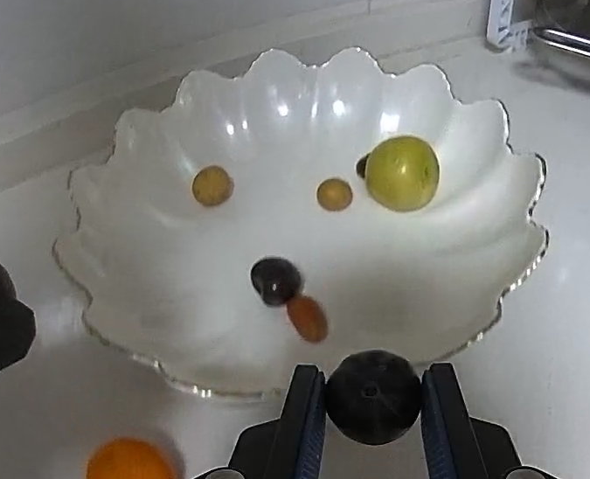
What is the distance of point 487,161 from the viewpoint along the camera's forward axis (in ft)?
1.069

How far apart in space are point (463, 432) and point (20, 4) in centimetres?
43.0

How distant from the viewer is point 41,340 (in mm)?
325

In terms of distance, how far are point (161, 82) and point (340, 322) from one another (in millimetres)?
274

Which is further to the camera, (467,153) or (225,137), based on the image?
(225,137)

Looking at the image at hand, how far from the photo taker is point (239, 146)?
39.4cm

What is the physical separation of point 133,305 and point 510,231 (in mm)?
216

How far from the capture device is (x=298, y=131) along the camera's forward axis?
396 mm

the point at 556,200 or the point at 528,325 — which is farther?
the point at 556,200

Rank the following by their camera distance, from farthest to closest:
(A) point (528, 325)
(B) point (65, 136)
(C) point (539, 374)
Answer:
(B) point (65, 136), (A) point (528, 325), (C) point (539, 374)

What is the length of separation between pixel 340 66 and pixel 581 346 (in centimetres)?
25.9

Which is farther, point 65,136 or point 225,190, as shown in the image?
point 65,136

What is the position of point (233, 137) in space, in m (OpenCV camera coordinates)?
(-0.046, -0.075, 0.393)

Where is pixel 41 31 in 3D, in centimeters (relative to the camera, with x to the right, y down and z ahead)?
(-21.2, -16.6, 38.2)

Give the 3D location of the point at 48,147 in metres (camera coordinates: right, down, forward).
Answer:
(-0.221, -0.080, 0.438)

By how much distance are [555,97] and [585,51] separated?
2.87 inches

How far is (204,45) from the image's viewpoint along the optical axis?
1.482 ft

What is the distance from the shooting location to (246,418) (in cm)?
27.6

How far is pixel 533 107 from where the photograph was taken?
0.438 metres

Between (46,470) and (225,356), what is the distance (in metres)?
0.127

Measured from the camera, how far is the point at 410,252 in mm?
329

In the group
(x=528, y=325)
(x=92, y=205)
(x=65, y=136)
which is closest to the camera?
(x=528, y=325)

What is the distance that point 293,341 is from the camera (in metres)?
0.294
